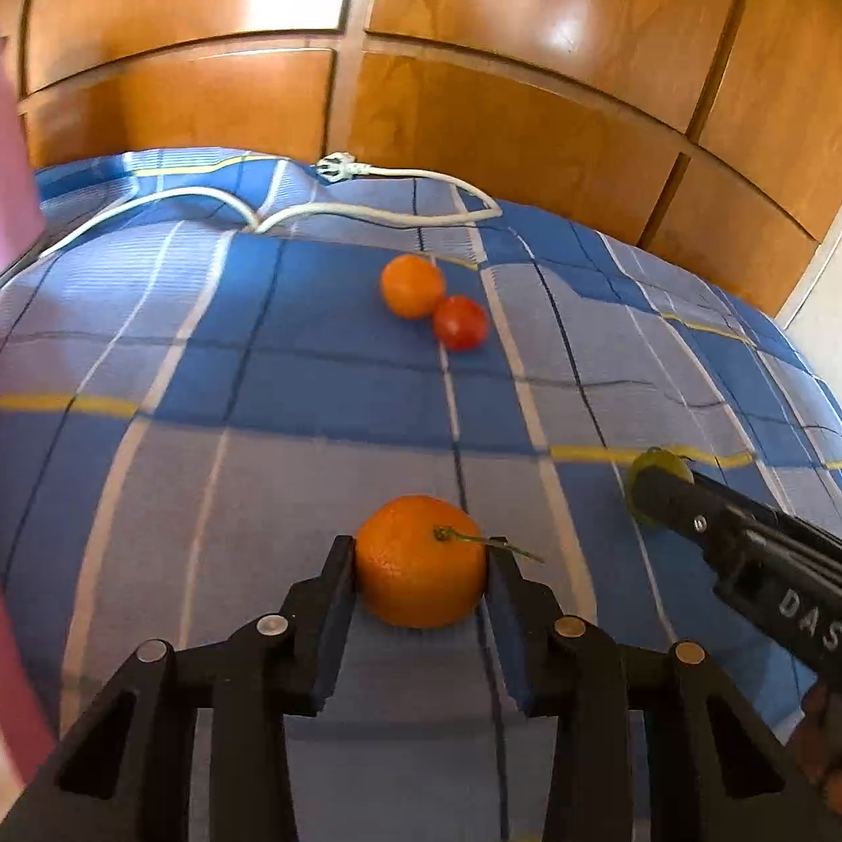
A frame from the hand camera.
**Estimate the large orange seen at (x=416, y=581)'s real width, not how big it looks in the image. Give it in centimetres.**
About 4 cm.

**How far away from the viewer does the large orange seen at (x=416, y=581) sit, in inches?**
About 4 in.

